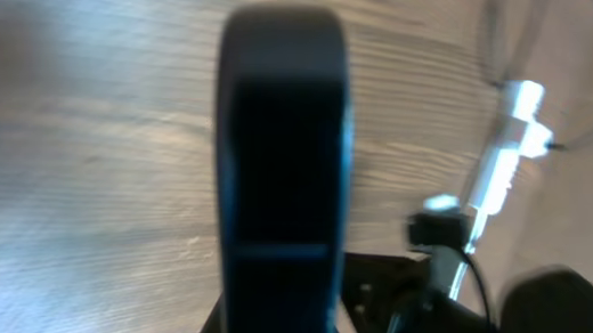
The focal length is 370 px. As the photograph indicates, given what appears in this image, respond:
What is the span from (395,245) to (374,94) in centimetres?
20.9

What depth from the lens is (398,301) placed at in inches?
10.57

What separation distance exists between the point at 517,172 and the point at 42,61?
76.9 centimetres

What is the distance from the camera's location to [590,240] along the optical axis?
81.3 centimetres

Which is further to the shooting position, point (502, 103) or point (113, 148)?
point (502, 103)

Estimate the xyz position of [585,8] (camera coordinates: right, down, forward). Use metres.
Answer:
(0.526, -0.288, 0.689)

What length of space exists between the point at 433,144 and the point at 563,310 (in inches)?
10.81

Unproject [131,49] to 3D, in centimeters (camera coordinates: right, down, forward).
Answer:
(-8.4, -6.0, 18.3)

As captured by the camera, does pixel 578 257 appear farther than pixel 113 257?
Yes

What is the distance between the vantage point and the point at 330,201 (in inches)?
1.98

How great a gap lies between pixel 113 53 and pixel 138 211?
3.57 inches

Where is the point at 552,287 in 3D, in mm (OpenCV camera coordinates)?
(134, 63, 201)

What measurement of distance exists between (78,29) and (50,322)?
158 millimetres

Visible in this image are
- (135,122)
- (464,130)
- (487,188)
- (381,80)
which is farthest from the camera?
(487,188)

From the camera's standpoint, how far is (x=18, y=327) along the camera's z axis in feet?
0.62

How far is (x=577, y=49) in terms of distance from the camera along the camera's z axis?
2.415ft

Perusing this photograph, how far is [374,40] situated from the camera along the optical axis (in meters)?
0.31

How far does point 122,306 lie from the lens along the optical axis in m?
0.23

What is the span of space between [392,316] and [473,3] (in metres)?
0.34

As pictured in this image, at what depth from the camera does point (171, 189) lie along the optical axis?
0.738ft

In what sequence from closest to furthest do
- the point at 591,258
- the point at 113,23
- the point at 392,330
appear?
1. the point at 113,23
2. the point at 392,330
3. the point at 591,258

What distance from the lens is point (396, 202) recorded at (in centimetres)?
42.8

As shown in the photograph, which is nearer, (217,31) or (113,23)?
(113,23)
